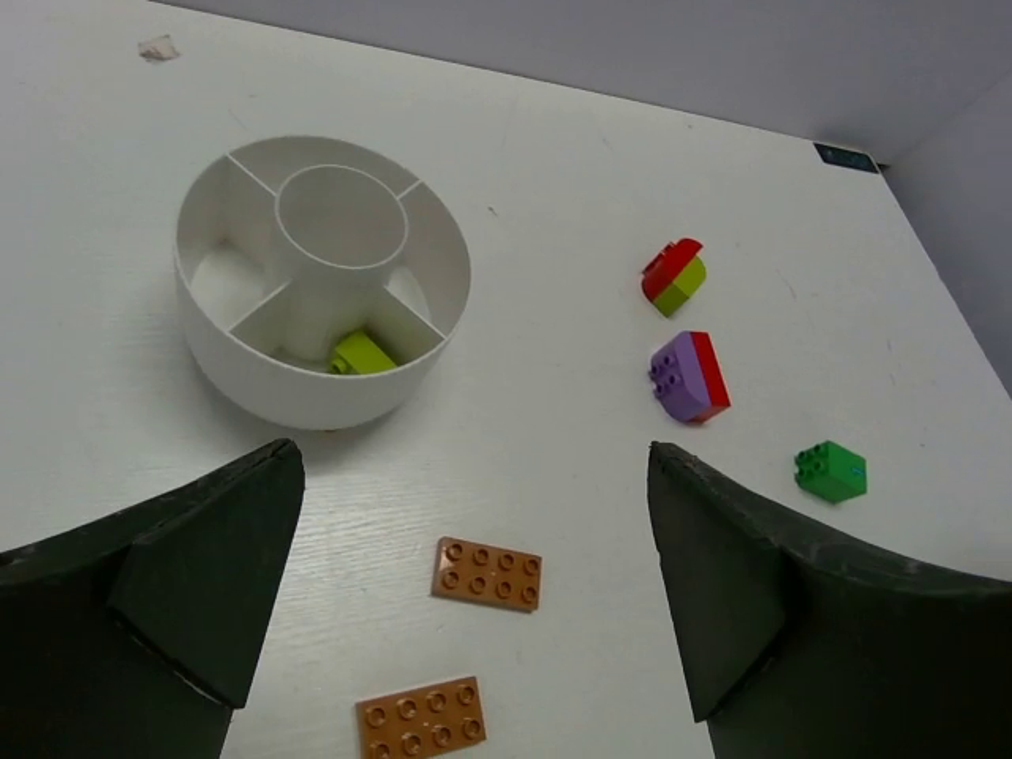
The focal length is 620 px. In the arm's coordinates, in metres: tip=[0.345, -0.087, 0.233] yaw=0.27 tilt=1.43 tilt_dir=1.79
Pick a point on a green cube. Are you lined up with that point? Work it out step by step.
Green cube: at (830, 473)
Where the gripper would land if it went straight down: (321, 613)
Offset right in the image ≈ 0.361 m
Offset up in the image ≈ 0.125 m
Image right, in the arm's axes = (cos(yaw), sin(yaw)) = (cos(0.27), sin(0.27)) = (0.964, 0.267)
Image up, in the arm's axes = (-sin(yaw), cos(yaw)) = (-0.267, 0.964)
Move = offset right × image right + offset up × image up = 0.361 × (0.964, 0.267) + 0.125 × (-0.267, 0.964) = (0.315, 0.217) m
Goal = tip + move = (0.345, -0.087) + (0.315, 0.217) = (0.660, 0.130) m
Distance to move = √(0.315² + 0.217²) = 0.383 m
Lined up (within 0.02 m)? 0.383 ≥ 0.02, so no
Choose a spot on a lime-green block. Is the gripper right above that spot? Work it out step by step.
Lime-green block: at (687, 283)
Where the gripper would land if it went straight down: (321, 613)
Offset right in the image ≈ 0.245 m
Offset up in the image ≈ 0.268 m
Image right, in the arm's axes = (cos(yaw), sin(yaw)) = (cos(0.27), sin(0.27)) = (0.964, 0.267)
Image up, in the arm's axes = (-sin(yaw), cos(yaw)) = (-0.267, 0.964)
Move = offset right × image right + offset up × image up = 0.245 × (0.964, 0.267) + 0.268 × (-0.267, 0.964) = (0.165, 0.324) m
Goal = tip + move = (0.345, -0.087) + (0.165, 0.324) = (0.510, 0.237) m
Distance to move = √(0.165² + 0.324²) = 0.364 m
Lined up (within 0.02 m)? 0.364 ≥ 0.02, so no
